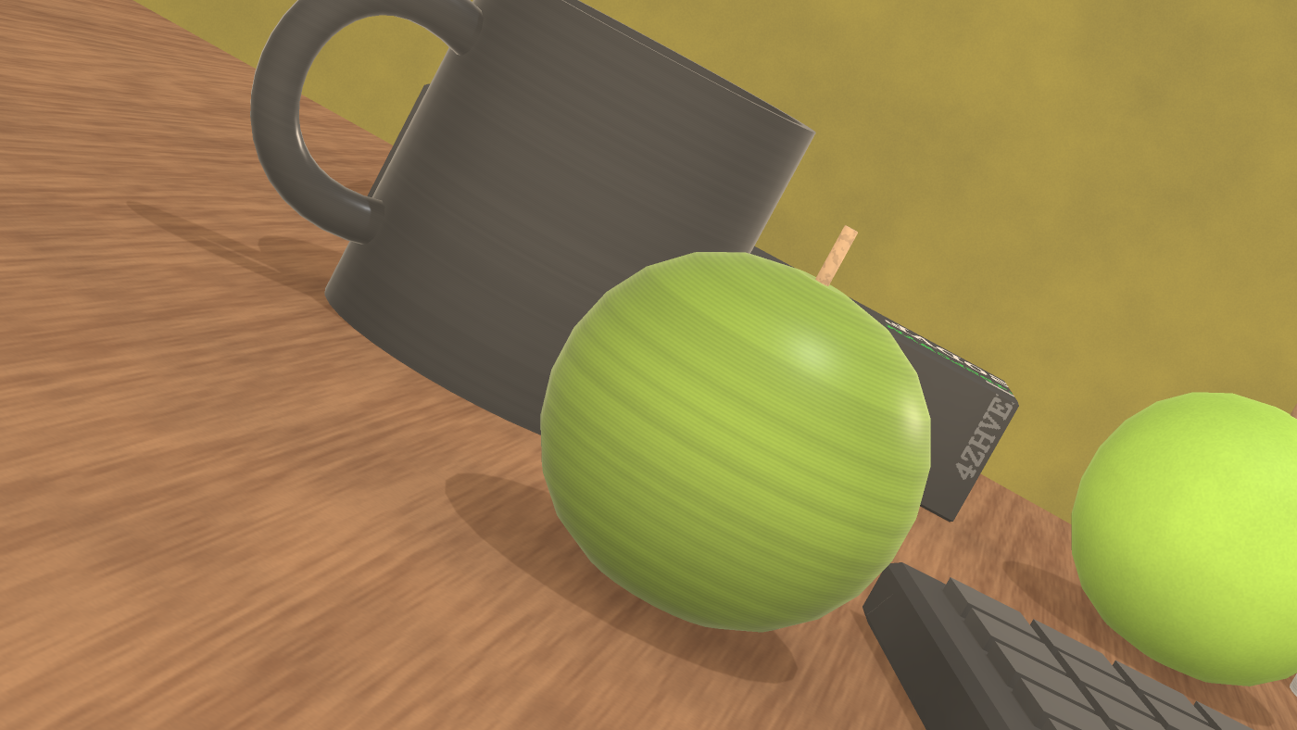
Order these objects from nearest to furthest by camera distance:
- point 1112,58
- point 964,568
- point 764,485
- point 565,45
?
point 764,485, point 565,45, point 964,568, point 1112,58

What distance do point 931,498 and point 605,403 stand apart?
27.8cm

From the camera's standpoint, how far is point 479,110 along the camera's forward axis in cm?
45.9

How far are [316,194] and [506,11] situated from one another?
0.175 ft

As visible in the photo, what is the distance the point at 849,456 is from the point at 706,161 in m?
0.12

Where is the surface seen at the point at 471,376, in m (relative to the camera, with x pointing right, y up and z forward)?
(-0.035, -0.002, 0.458)

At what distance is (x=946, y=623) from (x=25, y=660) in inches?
8.60

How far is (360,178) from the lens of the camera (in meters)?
0.67

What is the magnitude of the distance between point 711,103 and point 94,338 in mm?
142

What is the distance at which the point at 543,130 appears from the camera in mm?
452

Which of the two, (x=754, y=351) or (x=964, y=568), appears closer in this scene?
(x=754, y=351)

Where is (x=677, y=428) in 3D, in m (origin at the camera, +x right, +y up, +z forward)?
(0.004, -0.010, 0.353)

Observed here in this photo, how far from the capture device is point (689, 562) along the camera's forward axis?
358 mm

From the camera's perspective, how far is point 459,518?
372 mm

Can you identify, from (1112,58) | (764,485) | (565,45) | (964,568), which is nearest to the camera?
(764,485)

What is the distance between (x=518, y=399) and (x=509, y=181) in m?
0.04

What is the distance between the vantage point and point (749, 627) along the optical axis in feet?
1.22

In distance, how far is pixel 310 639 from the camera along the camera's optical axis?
28.4 centimetres

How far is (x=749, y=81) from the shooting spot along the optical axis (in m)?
1.02

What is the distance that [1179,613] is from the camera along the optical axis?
55.4 cm

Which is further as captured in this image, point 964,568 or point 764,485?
point 964,568

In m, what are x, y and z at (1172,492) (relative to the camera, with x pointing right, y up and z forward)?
(0.127, -0.031, 0.554)

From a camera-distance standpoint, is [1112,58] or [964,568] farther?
[1112,58]
